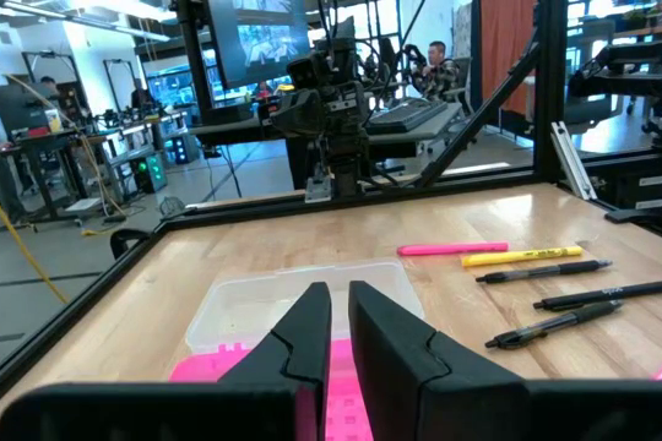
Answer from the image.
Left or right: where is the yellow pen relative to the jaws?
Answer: right
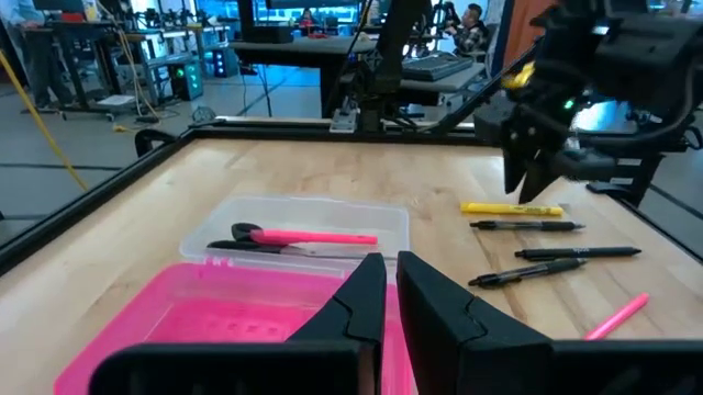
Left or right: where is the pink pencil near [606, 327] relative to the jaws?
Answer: right
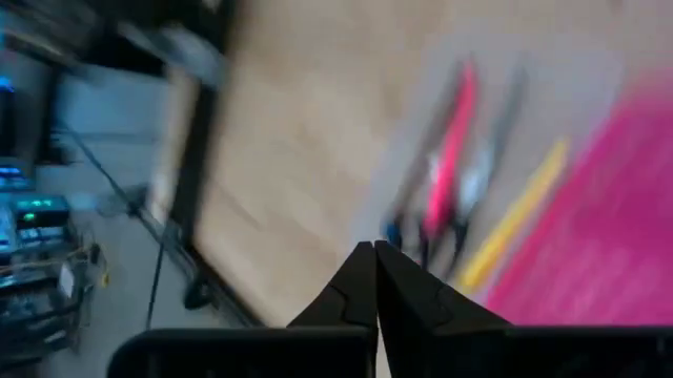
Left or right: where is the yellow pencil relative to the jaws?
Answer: right
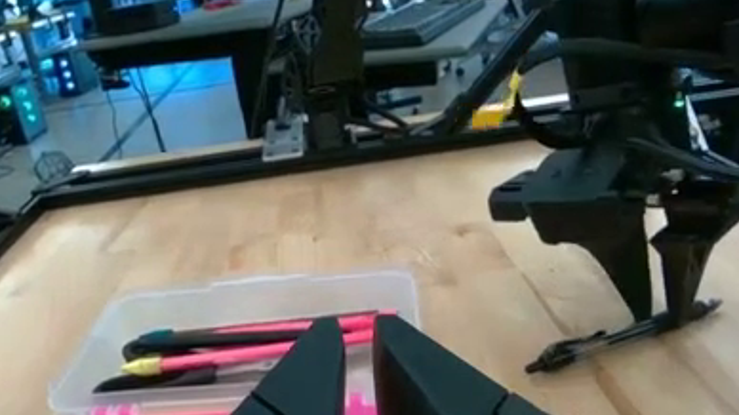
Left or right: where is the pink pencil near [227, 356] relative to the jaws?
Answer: left
